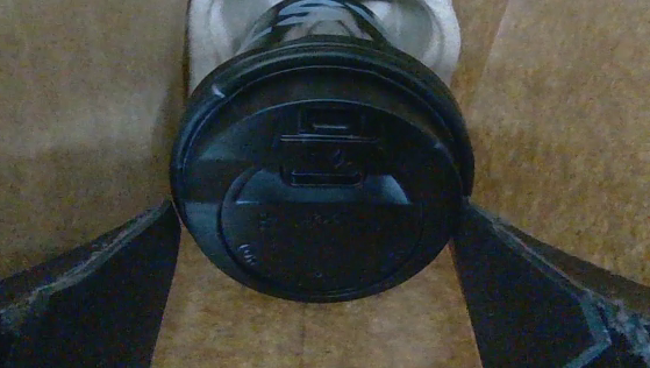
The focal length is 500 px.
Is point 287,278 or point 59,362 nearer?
point 59,362

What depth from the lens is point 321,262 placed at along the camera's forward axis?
0.496ft

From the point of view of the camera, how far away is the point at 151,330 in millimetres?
128

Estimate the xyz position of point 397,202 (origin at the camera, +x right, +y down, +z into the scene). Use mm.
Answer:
(20, 5, 142)

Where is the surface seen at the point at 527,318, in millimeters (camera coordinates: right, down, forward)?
(39, 26, 99)

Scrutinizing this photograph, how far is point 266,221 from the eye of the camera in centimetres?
14.4

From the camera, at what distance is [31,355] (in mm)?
75

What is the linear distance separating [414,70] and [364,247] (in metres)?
0.053

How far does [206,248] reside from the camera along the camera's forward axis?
148 mm

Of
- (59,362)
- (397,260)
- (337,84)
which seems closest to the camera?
(59,362)

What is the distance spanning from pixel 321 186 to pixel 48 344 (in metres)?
0.077

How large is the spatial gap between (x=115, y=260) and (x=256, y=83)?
0.058 meters

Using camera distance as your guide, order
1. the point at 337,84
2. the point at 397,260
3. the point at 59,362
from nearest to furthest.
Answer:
the point at 59,362 < the point at 337,84 < the point at 397,260

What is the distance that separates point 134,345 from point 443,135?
94 mm

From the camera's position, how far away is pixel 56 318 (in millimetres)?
82

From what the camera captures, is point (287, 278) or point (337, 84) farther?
point (287, 278)

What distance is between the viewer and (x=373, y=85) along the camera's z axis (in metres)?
0.135

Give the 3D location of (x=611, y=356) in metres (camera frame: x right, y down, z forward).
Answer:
(0.040, 0.024, 0.071)

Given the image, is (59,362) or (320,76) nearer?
(59,362)

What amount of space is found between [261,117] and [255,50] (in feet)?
0.069

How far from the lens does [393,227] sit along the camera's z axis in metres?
0.146

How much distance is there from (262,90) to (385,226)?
5.2 cm

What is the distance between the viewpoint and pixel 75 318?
3.46 inches
